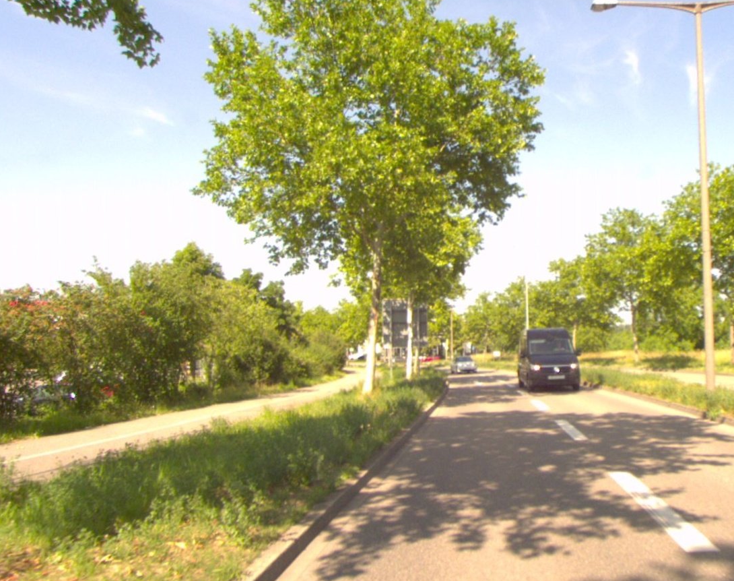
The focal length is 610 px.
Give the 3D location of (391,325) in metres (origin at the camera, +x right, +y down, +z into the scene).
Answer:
(1.94, 2.32, 40.03)

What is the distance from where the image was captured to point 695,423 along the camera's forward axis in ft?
38.7

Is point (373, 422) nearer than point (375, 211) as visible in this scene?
Yes

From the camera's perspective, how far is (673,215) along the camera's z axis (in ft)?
102

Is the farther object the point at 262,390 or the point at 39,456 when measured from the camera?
the point at 262,390

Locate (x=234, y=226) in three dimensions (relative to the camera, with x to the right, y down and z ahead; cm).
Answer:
(-352, -175, 1882)

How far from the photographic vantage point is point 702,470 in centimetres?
729

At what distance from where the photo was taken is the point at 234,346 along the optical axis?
32.0 m

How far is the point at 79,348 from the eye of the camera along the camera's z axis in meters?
17.7

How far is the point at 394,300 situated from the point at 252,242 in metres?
22.3

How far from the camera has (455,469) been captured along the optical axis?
8.56m

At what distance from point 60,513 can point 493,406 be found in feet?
46.2

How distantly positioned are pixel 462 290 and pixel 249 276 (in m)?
16.5

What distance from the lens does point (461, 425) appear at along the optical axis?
13.7 metres

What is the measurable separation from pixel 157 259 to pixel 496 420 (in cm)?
1437

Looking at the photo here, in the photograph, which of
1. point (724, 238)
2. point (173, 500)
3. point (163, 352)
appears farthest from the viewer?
point (724, 238)

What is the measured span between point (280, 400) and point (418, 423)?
12.4 meters

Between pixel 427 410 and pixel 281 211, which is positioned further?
pixel 281 211

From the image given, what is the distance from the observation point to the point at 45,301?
18.0 metres

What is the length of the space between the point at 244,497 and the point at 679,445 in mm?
7105

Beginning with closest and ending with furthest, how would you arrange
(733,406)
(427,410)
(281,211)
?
(733,406) → (427,410) → (281,211)

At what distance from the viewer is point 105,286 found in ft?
70.3

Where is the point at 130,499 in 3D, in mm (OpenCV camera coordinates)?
(-2256, 2097, 6482)
